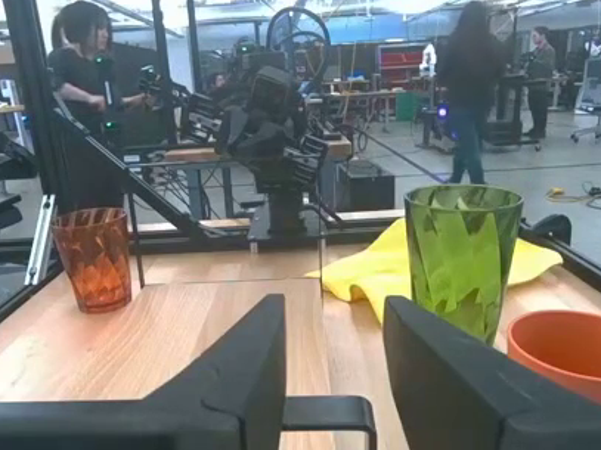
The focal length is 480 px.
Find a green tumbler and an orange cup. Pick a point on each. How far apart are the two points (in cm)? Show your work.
Green tumbler: pixel (462, 217), depth: about 36.7 cm
Orange cup: pixel (581, 348), depth: about 30.1 cm
Offset across the image: about 10.1 cm
Depth offset = 36.7 - 30.1 = 6.6 cm
Distance = sqrt(offset across the image^2 + depth offset^2) = sqrt(10.1^2 + 6.6^2) = 12.1 cm
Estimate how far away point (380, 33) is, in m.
4.364
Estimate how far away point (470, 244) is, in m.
0.373
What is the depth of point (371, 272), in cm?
61.7
